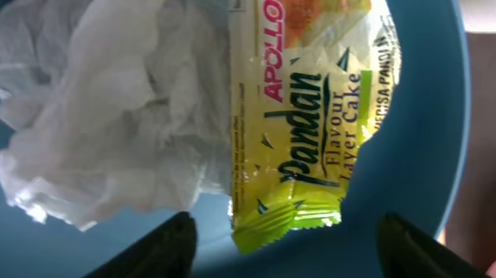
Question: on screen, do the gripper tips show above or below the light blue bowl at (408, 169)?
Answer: below

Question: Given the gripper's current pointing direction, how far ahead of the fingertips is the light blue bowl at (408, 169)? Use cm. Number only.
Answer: 2.5

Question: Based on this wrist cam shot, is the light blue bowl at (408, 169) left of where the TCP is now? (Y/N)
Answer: N

